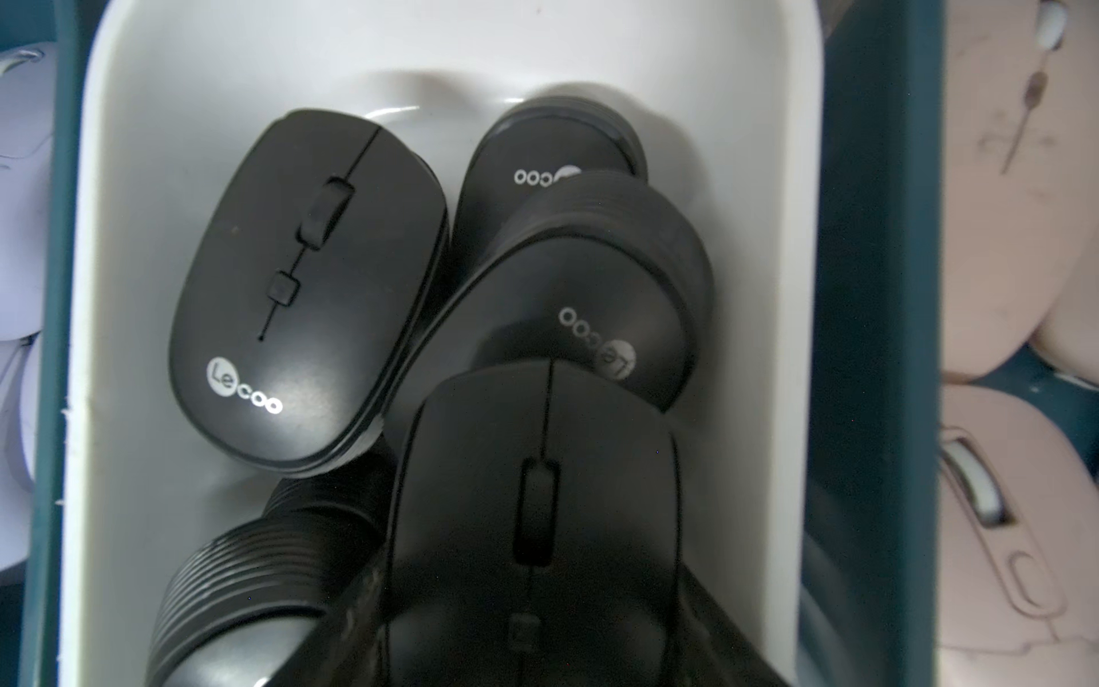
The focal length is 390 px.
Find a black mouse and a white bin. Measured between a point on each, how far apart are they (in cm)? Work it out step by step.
Black mouse: pixel (536, 518), depth ≈ 6.7 cm
White bin: pixel (707, 70), depth ≈ 8.6 cm
Difference in the image plane ≈ 9.4 cm
Depth difference = 8.6 - 6.7 = 1.9 cm
Straight-line distance = √(difference in the image plane² + depth difference²) = √(9.4² + 1.9²) = 9.6 cm
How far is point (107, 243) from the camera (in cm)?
9.3
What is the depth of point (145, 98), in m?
0.096
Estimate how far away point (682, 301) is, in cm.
8.0
